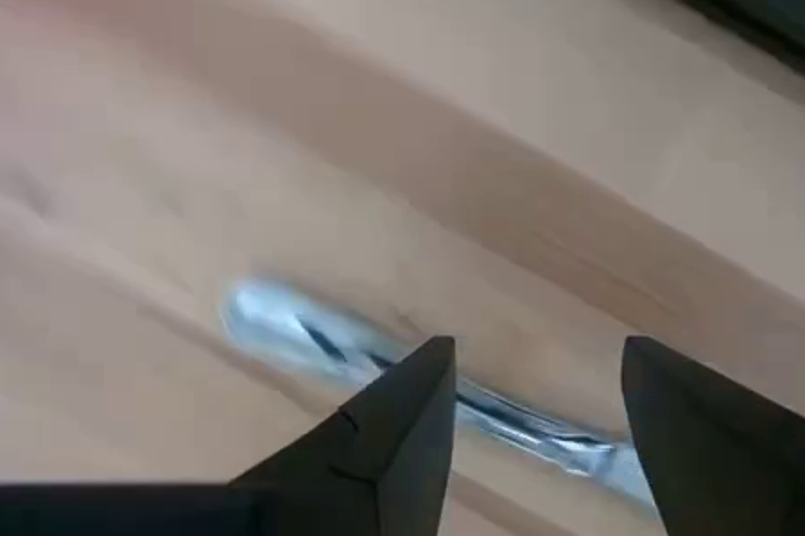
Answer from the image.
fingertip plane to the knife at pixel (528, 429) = 0.04 m
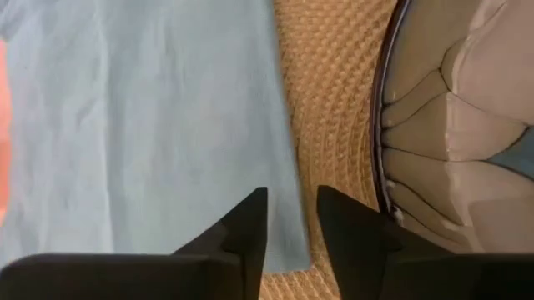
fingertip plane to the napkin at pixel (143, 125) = 0.07 m
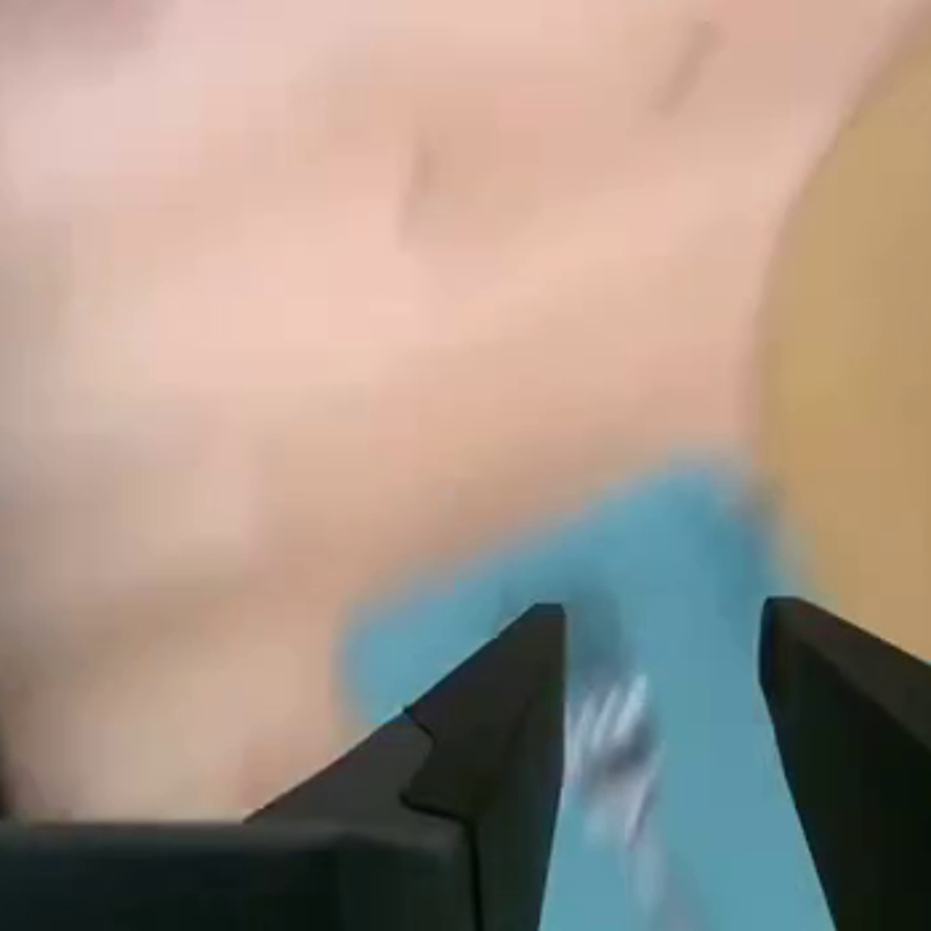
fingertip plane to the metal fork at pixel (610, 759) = 0.10 m
